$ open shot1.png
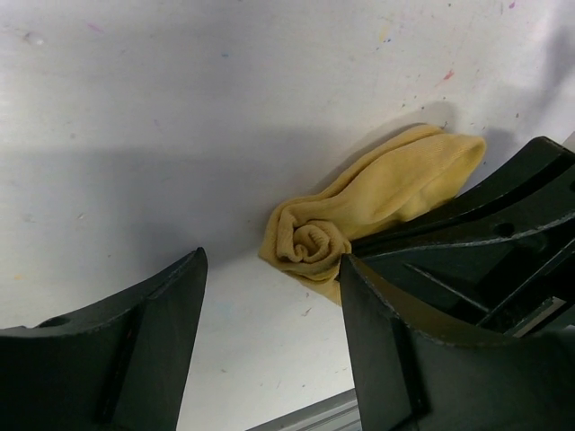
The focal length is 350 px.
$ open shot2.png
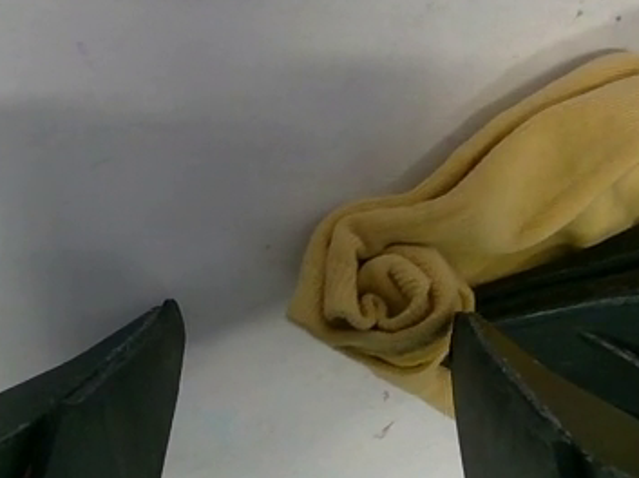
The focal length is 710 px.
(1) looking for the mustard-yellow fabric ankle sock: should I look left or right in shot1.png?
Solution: Right.
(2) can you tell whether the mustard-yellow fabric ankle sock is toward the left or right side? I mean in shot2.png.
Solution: Right.
